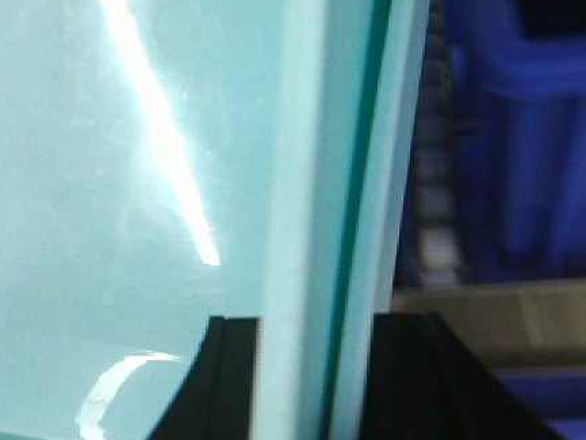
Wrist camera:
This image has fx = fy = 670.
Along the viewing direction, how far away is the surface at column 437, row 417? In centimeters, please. Its depth is about 8.6 centimeters.
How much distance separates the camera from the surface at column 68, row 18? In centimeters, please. Looks like 18.2 centimeters.
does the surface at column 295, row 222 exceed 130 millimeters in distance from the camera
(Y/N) N.
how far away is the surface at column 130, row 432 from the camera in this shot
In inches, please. Close to 8.2 inches.
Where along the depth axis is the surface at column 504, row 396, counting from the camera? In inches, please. Somewhere near 3.4 inches.
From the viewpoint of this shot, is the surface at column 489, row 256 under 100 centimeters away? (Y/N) Y.
